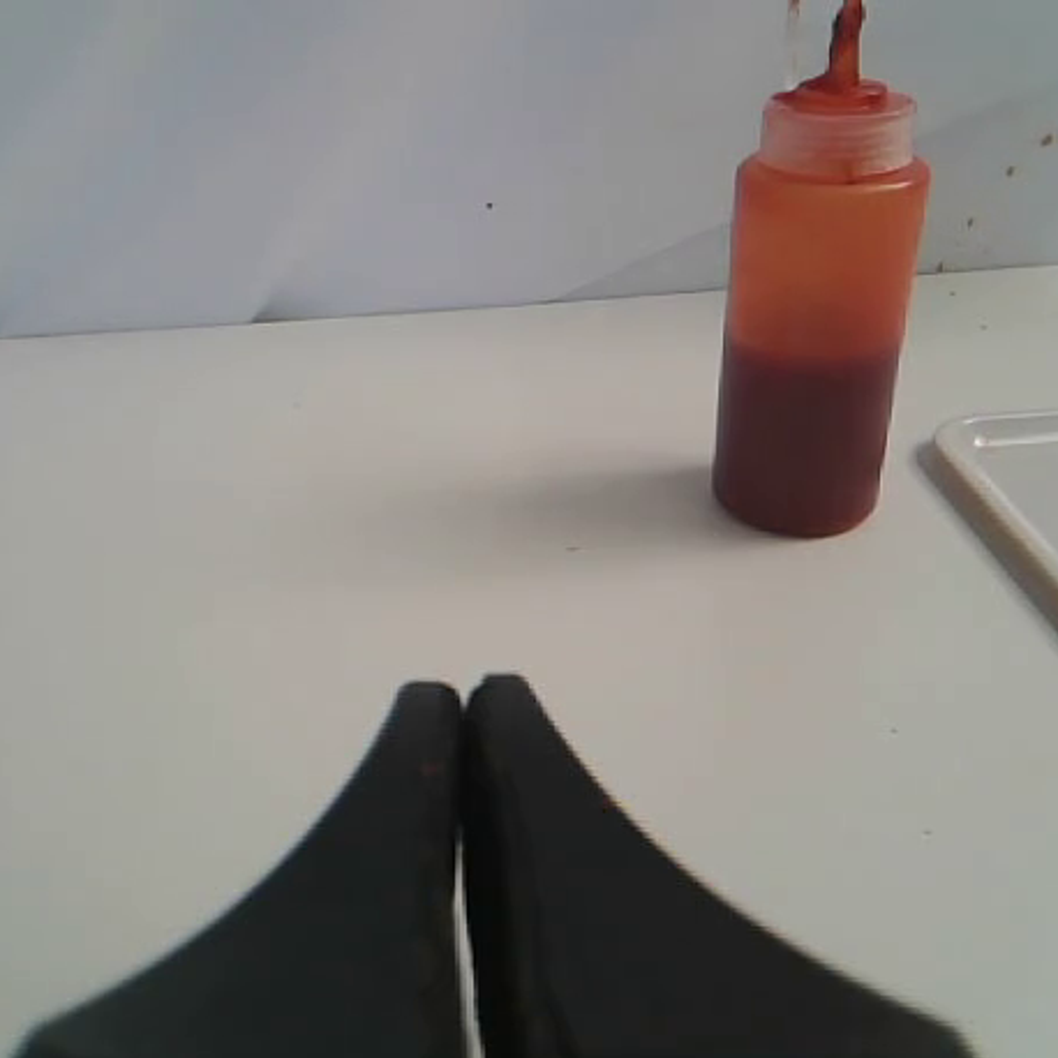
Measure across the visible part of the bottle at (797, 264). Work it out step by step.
Real span ≈ 6.4 cm
Edges: (732, 255), (910, 281)
Apparent span = sqrt((910 - 732)^2 + (281 - 255)^2) = 180 px
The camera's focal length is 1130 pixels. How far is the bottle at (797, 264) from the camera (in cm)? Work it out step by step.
Distance from the camera = focal length * real span / apparent span = 1130 * 6.4 / 180 = 40.2 cm
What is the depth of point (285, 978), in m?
0.067
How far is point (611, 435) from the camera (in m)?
0.543
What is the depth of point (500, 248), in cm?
66.9
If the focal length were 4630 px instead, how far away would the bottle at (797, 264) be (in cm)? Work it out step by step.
Distance from the camera = focal length * real span / apparent span = 4630 * 6.4 / 180 = 164.6 cm
